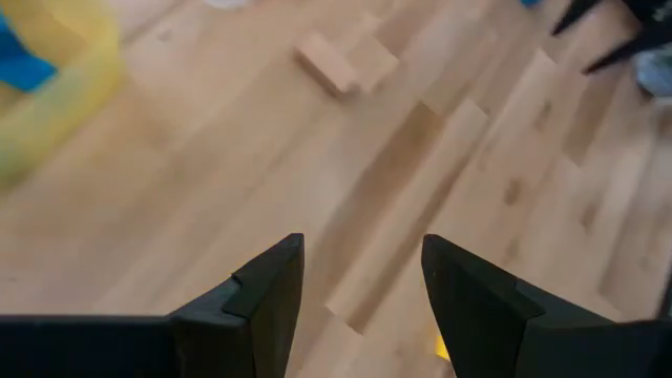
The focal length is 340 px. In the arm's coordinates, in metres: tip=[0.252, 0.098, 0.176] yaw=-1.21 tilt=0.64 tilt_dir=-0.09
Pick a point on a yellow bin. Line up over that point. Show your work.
Yellow bin: at (66, 30)
Going straight down, the gripper lands at: (281, 262)
Error right in the picture ≈ -0.177 m
Error up in the picture ≈ 0.178 m
Picture right, in the arm's axes = (cos(yaw), sin(yaw)) = (cos(-1.21), sin(-1.21)) = (0.353, -0.936)
Picture up, in the arm's axes = (-sin(yaw), cos(yaw)) = (0.936, 0.353)
Move = error right · picture right + error up · picture up = -0.177 · (0.353, -0.936) + 0.178 · (0.936, 0.353) = (0.104, 0.229) m
Goal = tip + move = (0.252, 0.098) + (0.104, 0.229) = (0.356, 0.327) m
Length of the move = √(0.104² + 0.229²) = 0.252 m
Lined up to begin with (within 0.02 m)? 0.252 ≥ 0.02, so no
